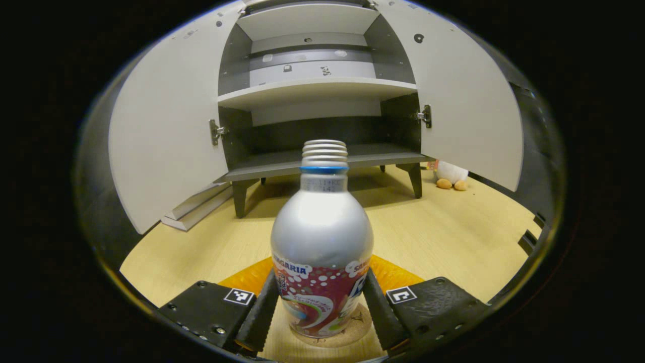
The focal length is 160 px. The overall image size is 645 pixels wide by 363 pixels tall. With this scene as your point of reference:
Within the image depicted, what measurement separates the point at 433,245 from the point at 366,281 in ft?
0.63

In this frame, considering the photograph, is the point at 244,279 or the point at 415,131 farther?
the point at 415,131

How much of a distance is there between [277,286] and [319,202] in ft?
0.26

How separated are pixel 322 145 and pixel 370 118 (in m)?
0.51

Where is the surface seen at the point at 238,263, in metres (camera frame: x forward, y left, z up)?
(0.214, 0.141, -0.151)

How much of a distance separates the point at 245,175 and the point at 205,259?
0.21m

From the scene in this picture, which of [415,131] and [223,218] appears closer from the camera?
[415,131]

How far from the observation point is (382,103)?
464 millimetres

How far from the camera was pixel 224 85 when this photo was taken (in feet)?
0.88

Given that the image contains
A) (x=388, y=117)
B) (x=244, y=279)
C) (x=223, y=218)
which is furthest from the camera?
(x=388, y=117)

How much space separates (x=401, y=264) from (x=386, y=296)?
0.509ft

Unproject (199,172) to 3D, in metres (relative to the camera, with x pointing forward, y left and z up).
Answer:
(0.207, 0.202, 0.023)

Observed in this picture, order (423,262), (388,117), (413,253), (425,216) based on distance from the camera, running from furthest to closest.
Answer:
(388,117), (425,216), (413,253), (423,262)

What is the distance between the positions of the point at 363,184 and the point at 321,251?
1.399ft

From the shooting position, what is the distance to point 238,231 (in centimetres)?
30.4

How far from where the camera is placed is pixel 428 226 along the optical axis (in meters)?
0.25

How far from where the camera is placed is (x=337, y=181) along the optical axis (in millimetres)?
86

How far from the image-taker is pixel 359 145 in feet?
1.47

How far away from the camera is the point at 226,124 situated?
0.966 feet

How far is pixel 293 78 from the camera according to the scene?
45.3cm

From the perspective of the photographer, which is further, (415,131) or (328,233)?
(415,131)

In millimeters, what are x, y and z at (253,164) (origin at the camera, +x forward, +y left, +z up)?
(350, 161, 54)

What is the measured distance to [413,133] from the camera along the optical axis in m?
0.33
